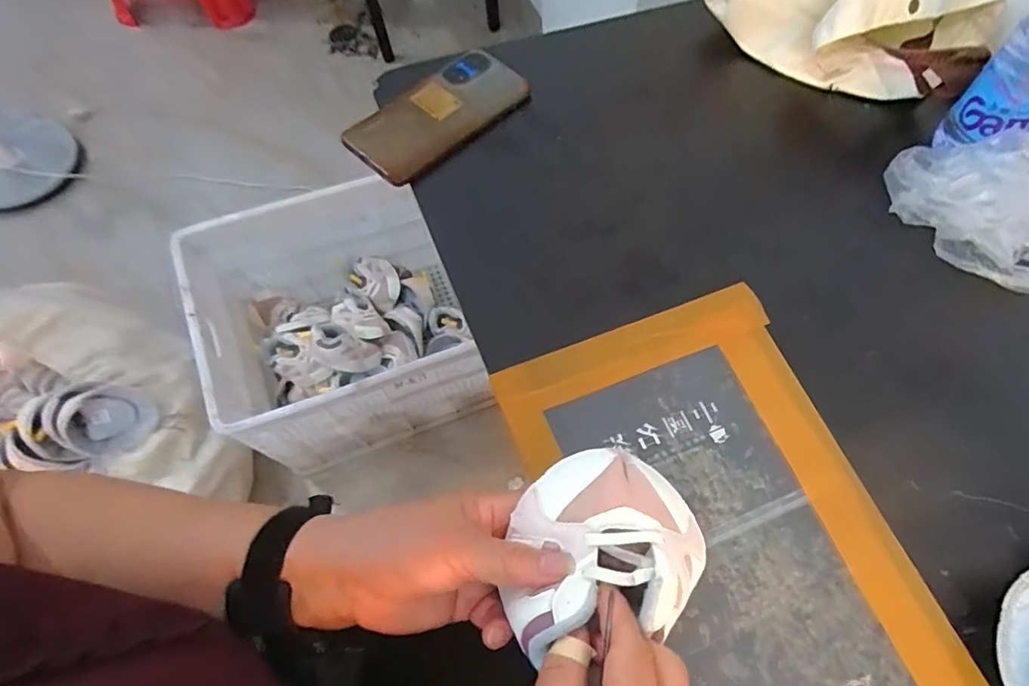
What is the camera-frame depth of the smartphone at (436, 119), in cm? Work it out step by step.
Opposite edges: (367, 166), (513, 69)
True span parallel to the image plane ≈ 15.6 cm
Span in the image = √((513 - 367)² + (166 - 69)²) = 175 px
Focal length ≈ 530 px
Depth = focal length · true span / span in the image = 530 · 15.6 / 175 = 47.2 cm
